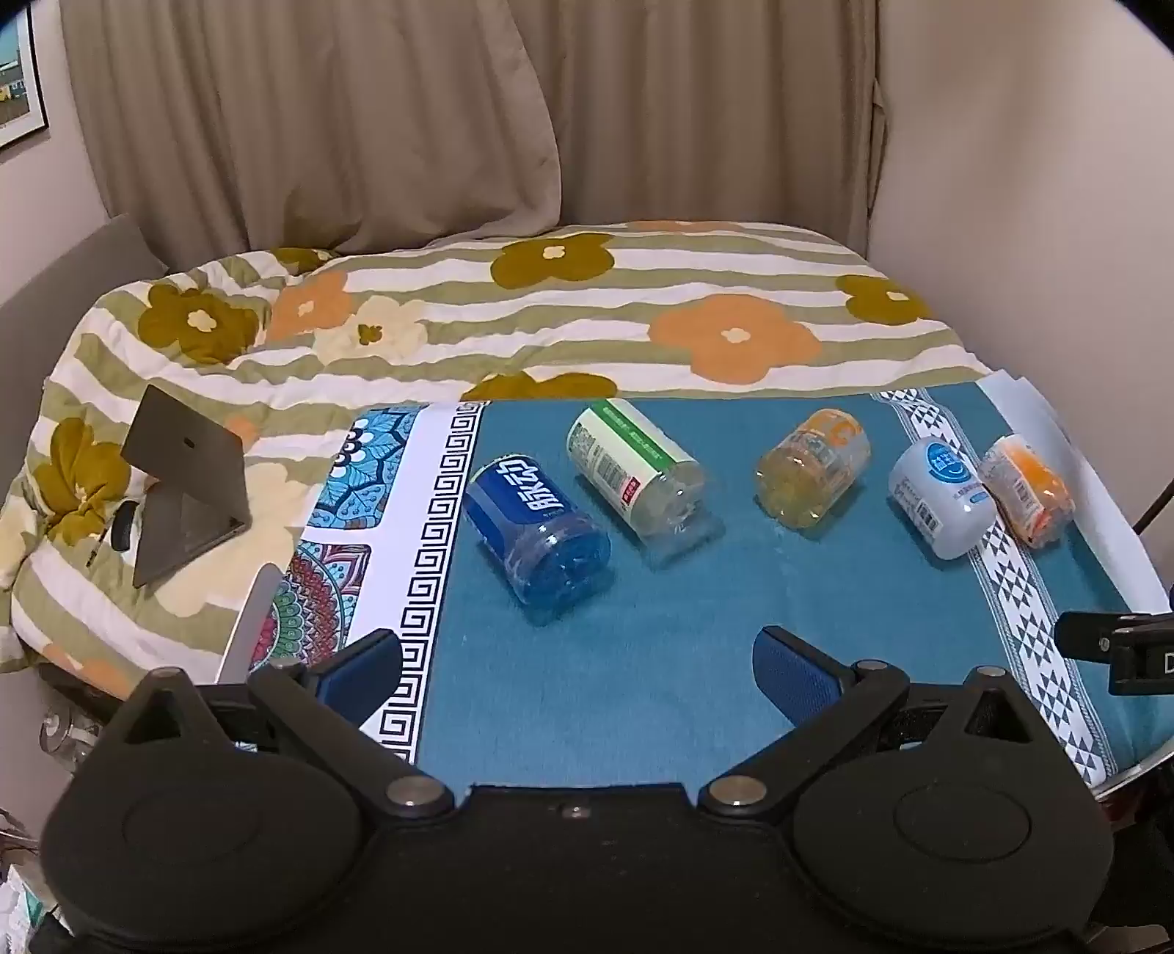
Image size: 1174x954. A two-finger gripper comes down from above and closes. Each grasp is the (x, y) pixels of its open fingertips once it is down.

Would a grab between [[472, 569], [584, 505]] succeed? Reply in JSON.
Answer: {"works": true}

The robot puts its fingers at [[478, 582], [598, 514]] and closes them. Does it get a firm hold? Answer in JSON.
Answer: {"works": true}

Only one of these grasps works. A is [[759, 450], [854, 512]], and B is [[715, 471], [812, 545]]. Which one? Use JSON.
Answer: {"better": "A", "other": "misses"}

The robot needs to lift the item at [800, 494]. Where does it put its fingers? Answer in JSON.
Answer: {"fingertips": [[771, 443], [859, 503]]}

